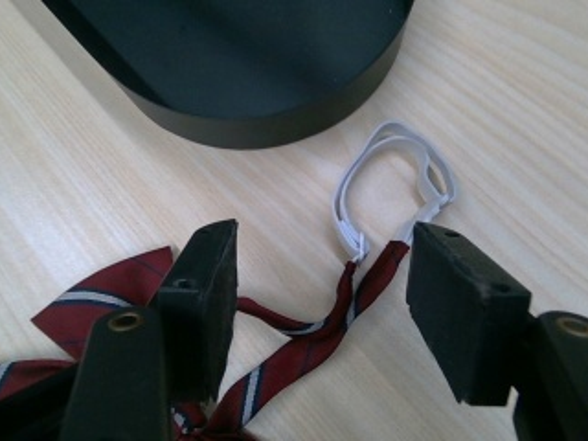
How far back from the lens is the spot at (x=164, y=177)?
(1) 18.4 cm
(2) 36.5 cm
1

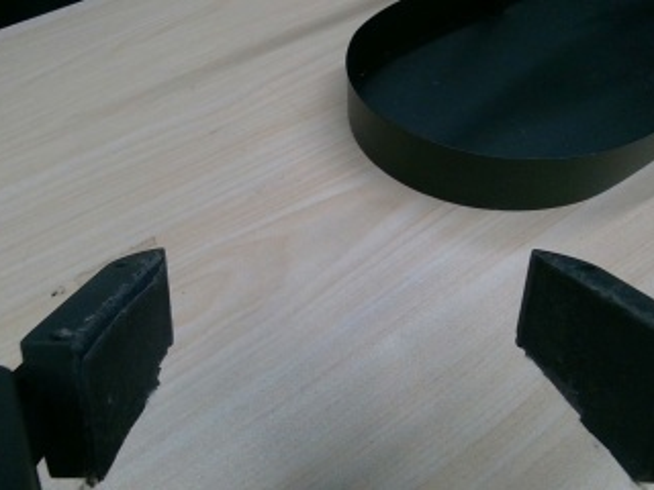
How far back from the lens is the spot at (x=311, y=378)?
(1) 16.4 cm
(2) 36.0 cm
1

